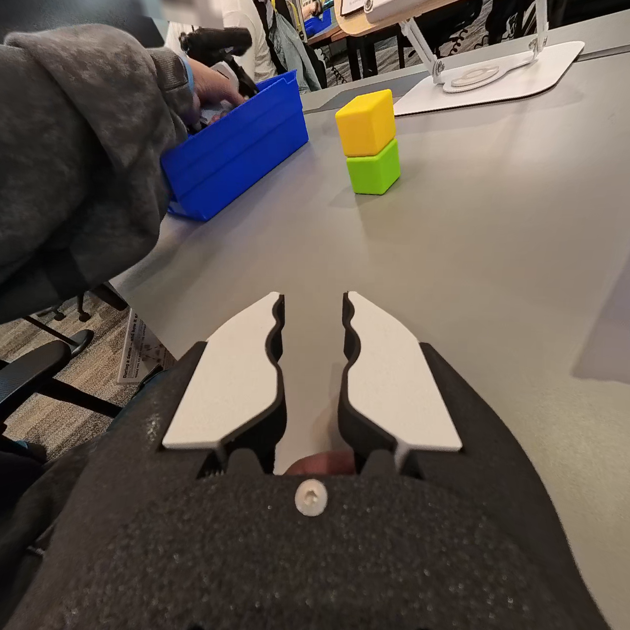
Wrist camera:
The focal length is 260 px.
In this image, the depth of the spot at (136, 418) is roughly 6.7 centimetres.
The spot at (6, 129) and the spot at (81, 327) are 228.4 centimetres apart.
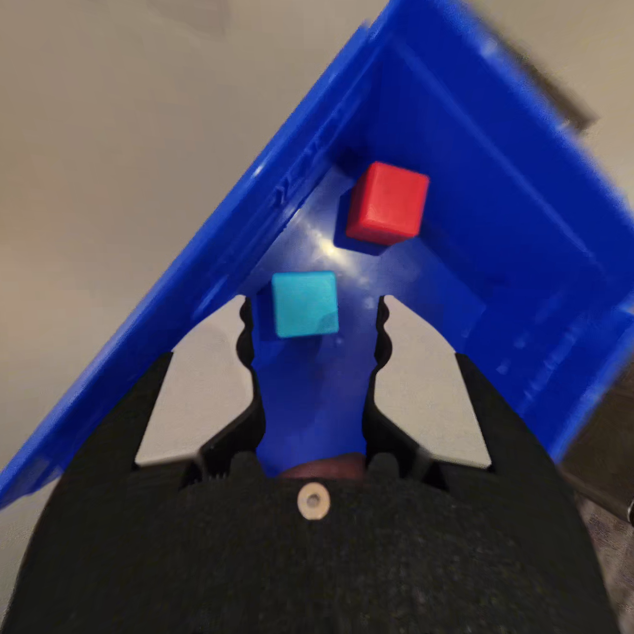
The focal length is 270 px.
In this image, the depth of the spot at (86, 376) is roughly 9.9 centimetres.
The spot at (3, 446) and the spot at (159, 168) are 22.2 centimetres apart.
